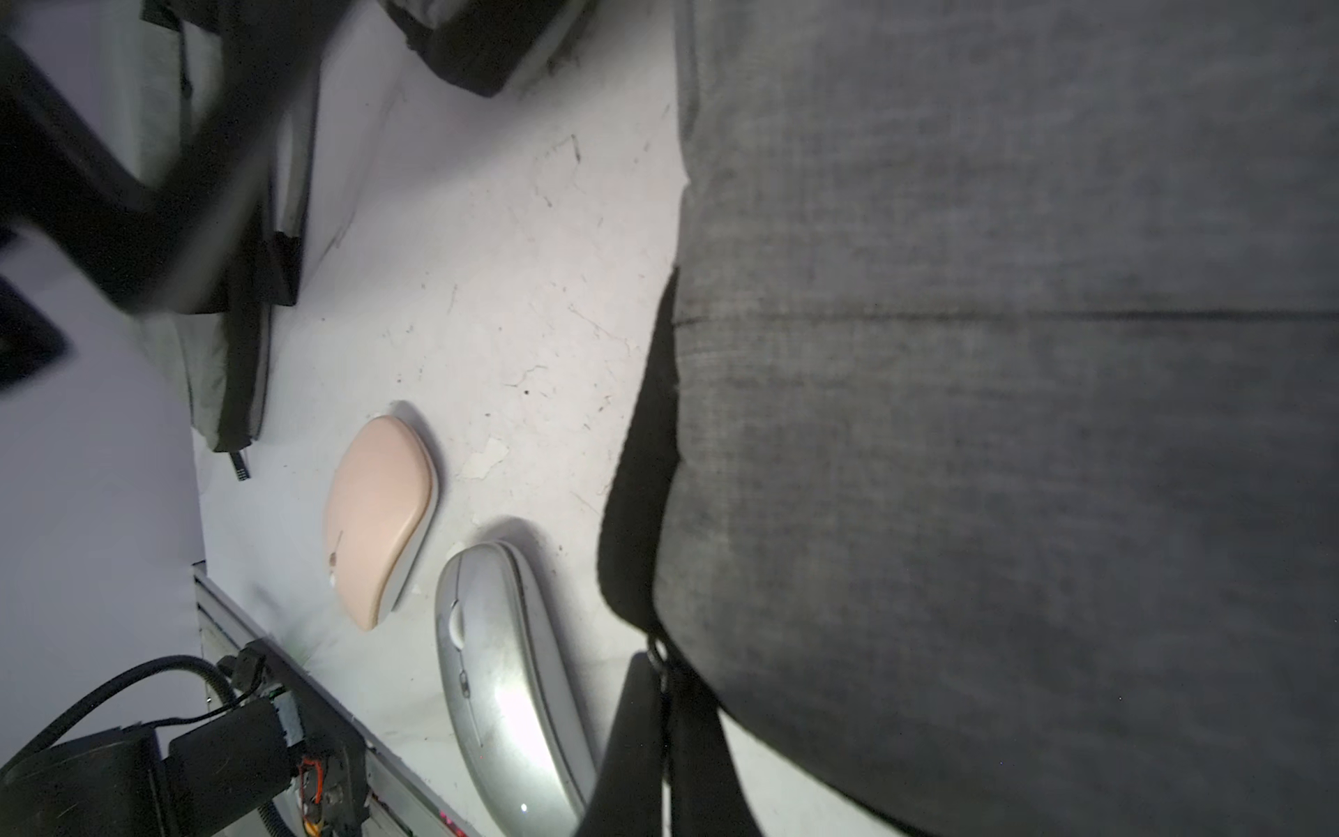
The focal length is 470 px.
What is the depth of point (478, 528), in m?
0.20
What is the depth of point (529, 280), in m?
0.17
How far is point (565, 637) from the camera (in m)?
0.17
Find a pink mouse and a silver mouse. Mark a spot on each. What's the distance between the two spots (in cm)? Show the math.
Pink mouse: pixel (376, 506), depth ≈ 21.0 cm
Silver mouse: pixel (501, 688), depth ≈ 15.7 cm
Offset across the image ≈ 8.8 cm
Depth offset = 21.0 − 15.7 = 5.3 cm
Distance = √(offset across the image² + depth offset²) = √(8.8² + 5.3²) = 10.3 cm
